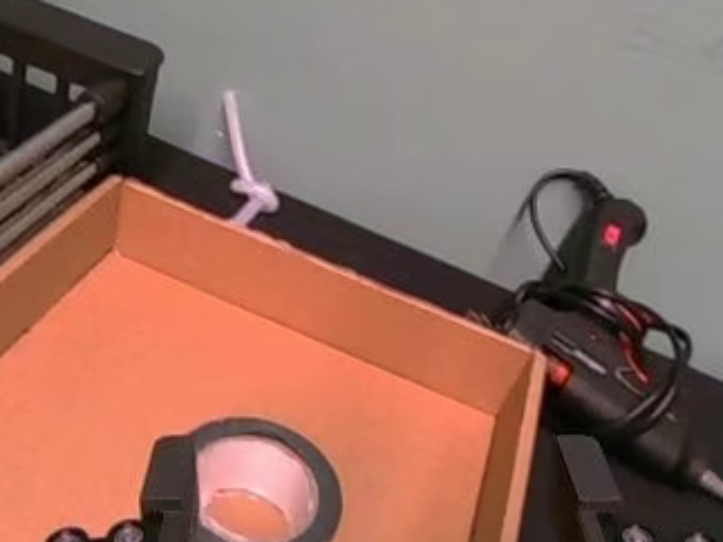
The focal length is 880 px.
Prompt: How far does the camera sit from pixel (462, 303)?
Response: About 0.447 meters.

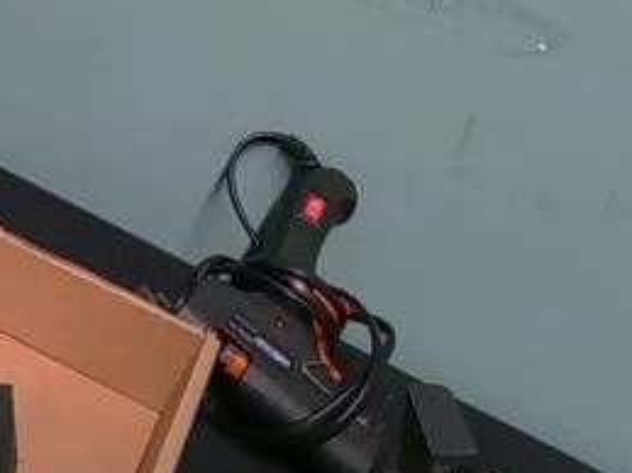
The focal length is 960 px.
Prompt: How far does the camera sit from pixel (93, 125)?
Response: About 0.425 meters.

